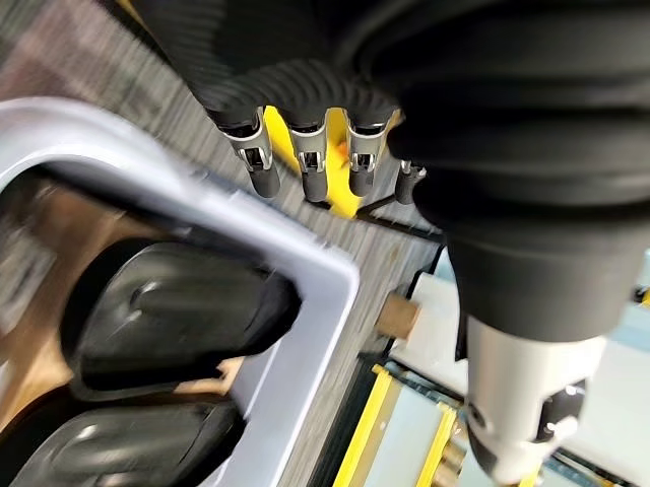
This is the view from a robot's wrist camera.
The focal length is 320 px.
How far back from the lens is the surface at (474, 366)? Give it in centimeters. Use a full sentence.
Measured from the camera, the surface at (474, 366) is 7 cm away.
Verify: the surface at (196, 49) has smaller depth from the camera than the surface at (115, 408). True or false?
true
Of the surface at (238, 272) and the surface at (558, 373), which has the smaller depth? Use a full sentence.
Between the surface at (238, 272) and the surface at (558, 373), the lens is nearest to the surface at (558, 373).
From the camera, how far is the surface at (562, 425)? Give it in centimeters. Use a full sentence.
Along the camera's viewing axis, the surface at (562, 425) is 7 cm out.
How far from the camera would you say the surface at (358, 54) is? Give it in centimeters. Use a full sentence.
The distance between the camera and the surface at (358, 54) comes out to 6 cm.
